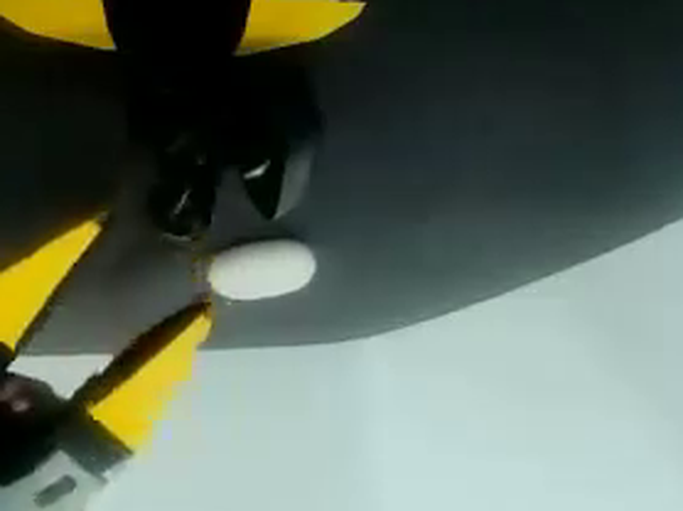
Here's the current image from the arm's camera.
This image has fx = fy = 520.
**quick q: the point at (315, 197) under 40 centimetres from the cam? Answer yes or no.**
yes

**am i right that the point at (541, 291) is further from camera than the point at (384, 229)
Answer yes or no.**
yes

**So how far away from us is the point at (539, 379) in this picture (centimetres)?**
about 60.5 centimetres

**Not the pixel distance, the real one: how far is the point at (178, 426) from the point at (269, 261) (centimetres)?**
about 44.1 centimetres

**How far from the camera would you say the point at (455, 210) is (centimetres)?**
about 31.5 centimetres

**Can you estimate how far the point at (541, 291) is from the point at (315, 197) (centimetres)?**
about 45.4 centimetres

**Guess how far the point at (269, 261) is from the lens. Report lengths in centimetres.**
about 29.0 centimetres

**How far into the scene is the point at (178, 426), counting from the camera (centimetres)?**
about 63.3 centimetres

